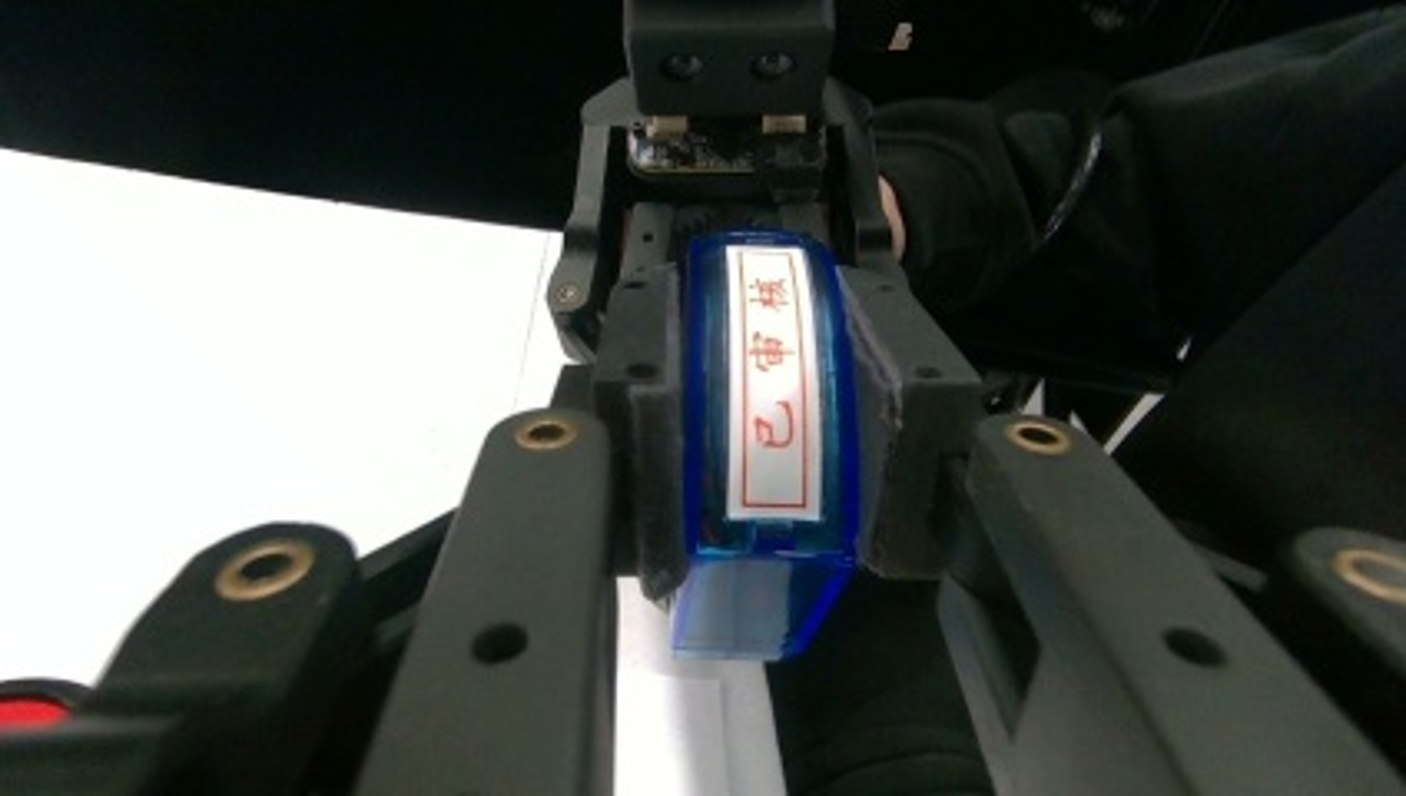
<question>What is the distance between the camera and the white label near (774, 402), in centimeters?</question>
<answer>The white label near (774, 402) sits about 9.8 cm away.</answer>
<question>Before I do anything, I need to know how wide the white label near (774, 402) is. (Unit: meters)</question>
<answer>0.012 m wide.</answer>
